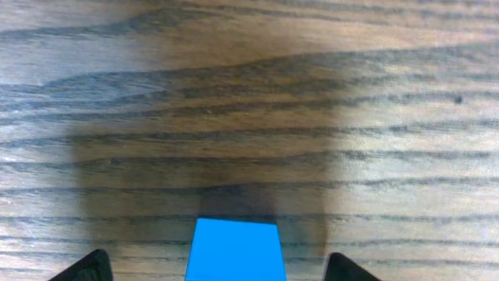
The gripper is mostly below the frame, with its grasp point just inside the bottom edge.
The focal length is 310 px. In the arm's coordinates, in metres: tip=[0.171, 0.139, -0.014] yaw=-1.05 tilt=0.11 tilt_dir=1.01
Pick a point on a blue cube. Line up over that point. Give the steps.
Blue cube: at (235, 254)
Spot straight below the gripper: (216, 268)
Gap right in the picture ≈ 0.006 m
Gap up in the picture ≈ 0.014 m
Picture right, in the arm's axes = (cos(yaw), sin(yaw)) = (cos(-1.05), sin(-1.05)) = (0.498, -0.867)
Picture up, in the arm's axes = (-sin(yaw), cos(yaw)) = (0.867, 0.498)
Move = gap right × picture right + gap up × picture up = 0.006 × (0.498, -0.867) + 0.014 × (0.867, 0.498) = (0.015, 0.002) m
Goal = tip + move = (0.171, 0.139) + (0.015, 0.002) = (0.186, 0.141) m
Length of the move = √(0.015² + 0.002²) = 0.015 m
Already lined up (within 0.02 m)? 0.015 < 0.02, so yes
